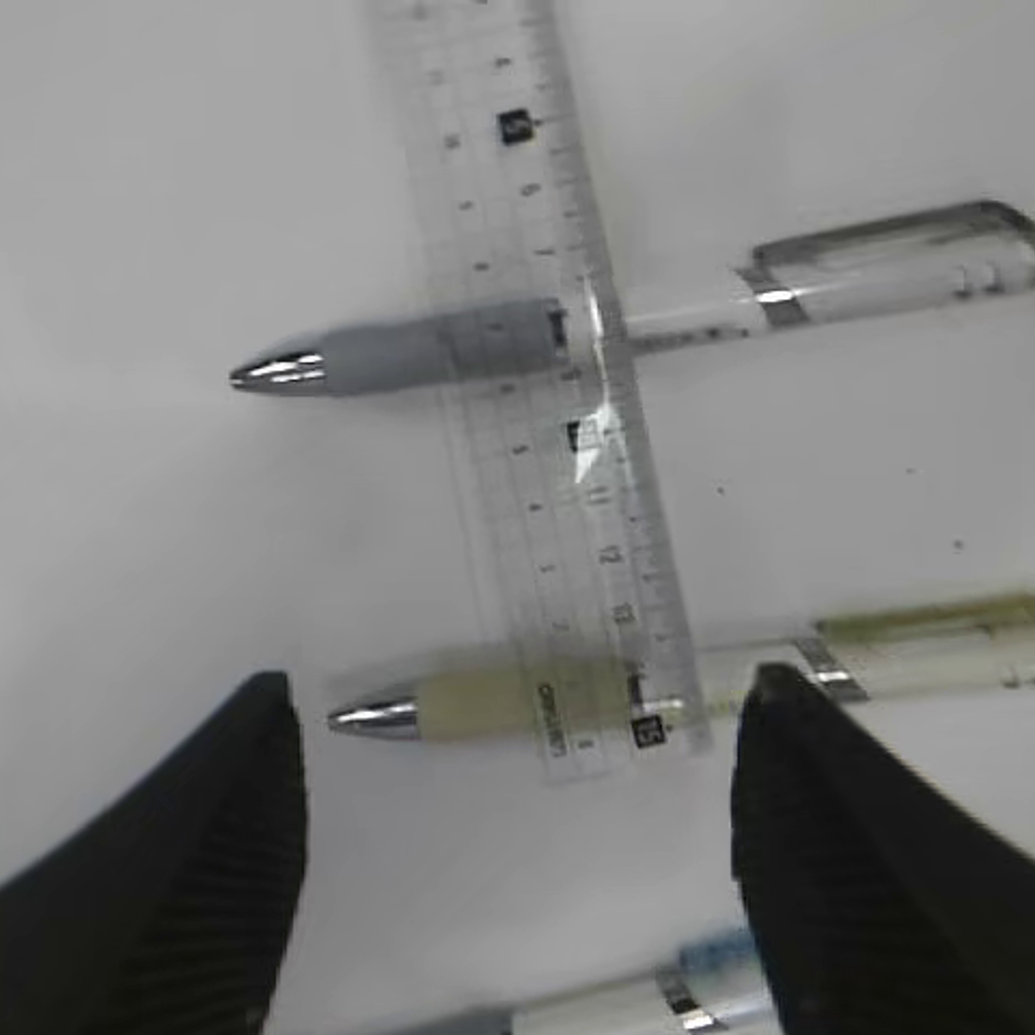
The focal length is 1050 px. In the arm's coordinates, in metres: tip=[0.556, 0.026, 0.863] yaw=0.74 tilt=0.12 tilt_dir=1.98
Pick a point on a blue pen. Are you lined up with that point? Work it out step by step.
Blue pen: pixel (695, 997)
Where the gripper would land: (495, 510)
Gap right in the image ≈ 0.037 m
Gap up in the image ≈ -0.096 m
Image right, in the arm's axes = (cos(yaw), sin(yaw)) = (cos(0.74), sin(0.74)) = (0.738, 0.674)
Image up, in the arm's axes = (-sin(yaw), cos(yaw)) = (-0.674, 0.738)
Move = gap right * image right + gap up * image up = 0.037 * (0.738, 0.674) + (-0.096) * (-0.674, 0.738) = (0.092, -0.046) m
Target = tip + move = (0.556, 0.026) + (0.092, -0.046) = (0.648, -0.020) m
Length of the move = sqrt(0.092^2 + (-0.046)^2) = 0.103 m
Lined up (within 0.02 m)? 0.103 >= 0.02, so no
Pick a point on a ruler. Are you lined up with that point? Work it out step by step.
Ruler: pixel (522, 324)
Where the gripper would land: (495, 510)
Gap right in the image ≈ 0.005 m
Gap up in the image ≈ 0.031 m
Image right, in the arm's axes = (cos(yaw), sin(yaw)) = (cos(0.74), sin(0.74)) = (0.738, 0.674)
Image up, in the arm's axes = (-sin(yaw), cos(yaw)) = (-0.674, 0.738)
Move = gap right * image right + gap up * image up = 0.005 * (0.738, 0.674) + 0.031 * (-0.674, 0.738) = (-0.017, 0.026) m
Target = tip + move = (0.556, 0.026) + (-0.017, 0.026) = (0.539, 0.052) m
Length of the move = sqrt((-0.017)^2 + 0.026^2) = 0.031 m
Lined up (within 0.02 m)? 0.031 >= 0.02, so no
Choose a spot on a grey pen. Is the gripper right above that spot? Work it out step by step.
Grey pen: pixel (436, 348)
Where the gripper would land: (495, 510)
Gap right in the image ≈ -0.010 m
Gap up in the image ≈ 0.026 m
Image right, in the arm's axes = (cos(yaw), sin(yaw)) = (cos(0.74), sin(0.74)) = (0.738, 0.674)
Image up, in the arm's axes = (-sin(yaw), cos(yaw)) = (-0.674, 0.738)
Move = gap right * image right + gap up * image up = -0.010 * (0.738, 0.674) + 0.026 * (-0.674, 0.738) = (-0.025, 0.012) m
Target = tip + move = (0.556, 0.026) + (-0.025, 0.012) = (0.531, 0.038) m
Length of the move = sqrt((-0.025)^2 + 0.012^2) = 0.028 m
Lined up (within 0.02 m)? 0.028 >= 0.02, so no
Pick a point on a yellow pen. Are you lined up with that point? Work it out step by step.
Yellow pen: pixel (908, 641)
Where the gripper would land: (495, 510)
Gap right in the image ≈ 0.073 m
Gap up in the image ≈ -0.026 m
Image right, in the arm's axes = (cos(yaw), sin(yaw)) = (cos(0.74), sin(0.74)) = (0.738, 0.674)
Image up, in the arm's axes = (-sin(yaw), cos(yaw)) = (-0.674, 0.738)
Move = gap right * image right + gap up * image up = 0.073 * (0.738, 0.674) + (-0.026) * (-0.674, 0.738) = (0.071, 0.030) m
Target = tip + move = (0.556, 0.026) + (0.071, 0.030) = (0.627, 0.056) m
Length of the move = sqrt(0.071^2 + 0.030^2) = 0.077 m
Lined up (within 0.02 m)? 0.077 >= 0.02, so no
